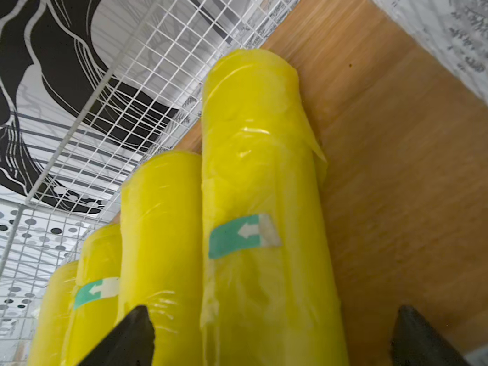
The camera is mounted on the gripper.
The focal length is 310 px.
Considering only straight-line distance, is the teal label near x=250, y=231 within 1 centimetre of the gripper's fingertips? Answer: nope
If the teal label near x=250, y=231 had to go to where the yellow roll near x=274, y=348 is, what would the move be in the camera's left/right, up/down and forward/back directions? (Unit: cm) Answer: 0.8 centimetres right, 2.5 centimetres down, 1.7 centimetres back
